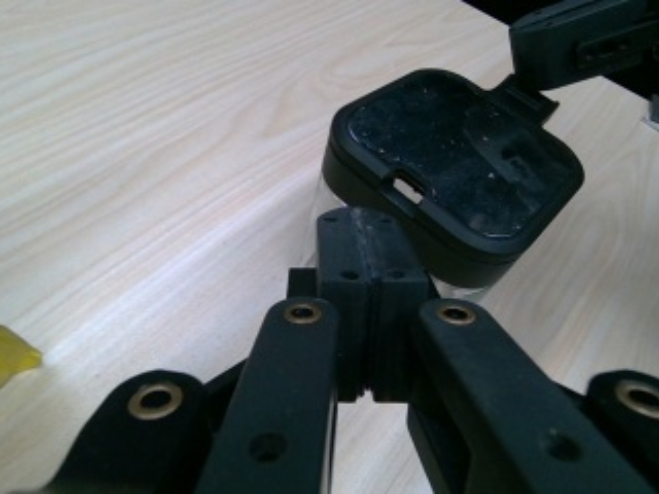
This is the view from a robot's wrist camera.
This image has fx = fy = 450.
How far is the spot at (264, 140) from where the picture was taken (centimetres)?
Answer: approx. 26.1 centimetres
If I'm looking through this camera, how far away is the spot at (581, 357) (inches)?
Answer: approx. 8.5 inches
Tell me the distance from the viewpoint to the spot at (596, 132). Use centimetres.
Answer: approx. 34.0 centimetres
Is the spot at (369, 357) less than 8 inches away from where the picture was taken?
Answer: yes
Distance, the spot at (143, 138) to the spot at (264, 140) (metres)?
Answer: approx. 0.067 metres
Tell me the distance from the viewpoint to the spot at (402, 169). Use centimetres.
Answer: approx. 13.6 centimetres
